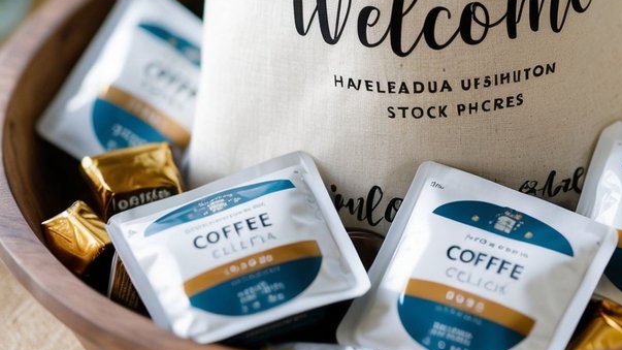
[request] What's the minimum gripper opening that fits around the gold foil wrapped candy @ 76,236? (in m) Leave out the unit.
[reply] 0.020
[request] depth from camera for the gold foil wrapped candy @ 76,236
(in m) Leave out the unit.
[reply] 0.621
